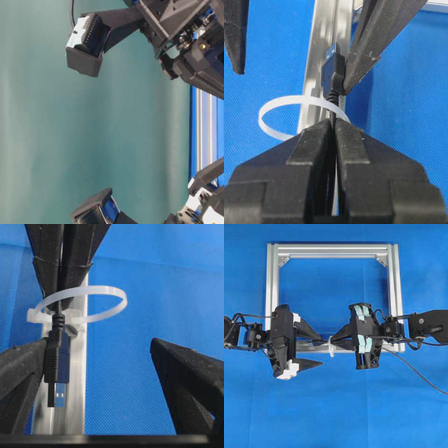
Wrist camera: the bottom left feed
From the look of it, the connector plug near 57,359 is 154 millimetres from the camera.
The distance between the lens and the surface at 64,292 is 146 millimetres.
The surface at 215,244 appears at a camera distance of 310 millimetres.
Of the surface at 81,278 and the surface at 8,388, the more distant from the viewpoint is the surface at 81,278.
The camera sees the surface at 115,396 at a depth of 208 millimetres.
The camera is separated from the surface at 169,235 by 300 millimetres.
